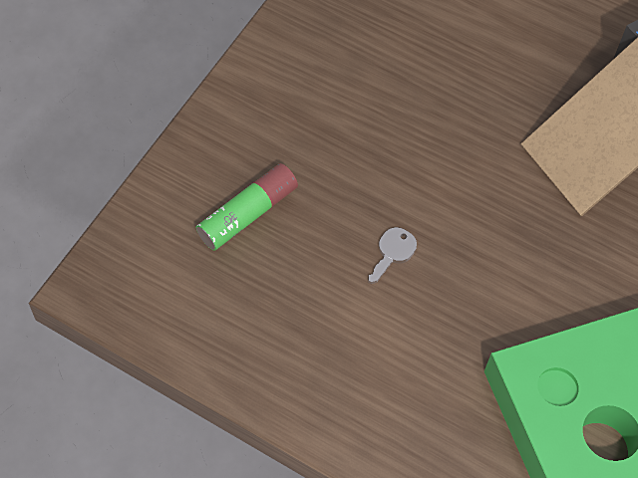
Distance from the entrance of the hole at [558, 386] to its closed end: 0.4 cm
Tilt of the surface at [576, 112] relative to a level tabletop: 37°
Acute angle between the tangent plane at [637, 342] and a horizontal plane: 0°
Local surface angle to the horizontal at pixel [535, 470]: 90°
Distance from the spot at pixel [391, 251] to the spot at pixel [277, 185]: 7.8 cm
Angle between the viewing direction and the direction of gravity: 29°
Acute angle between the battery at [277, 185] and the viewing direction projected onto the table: 44°
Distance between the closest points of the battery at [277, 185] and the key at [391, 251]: 5.9 cm
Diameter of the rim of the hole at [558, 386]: 2.2 cm
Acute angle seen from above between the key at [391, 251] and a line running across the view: 55°
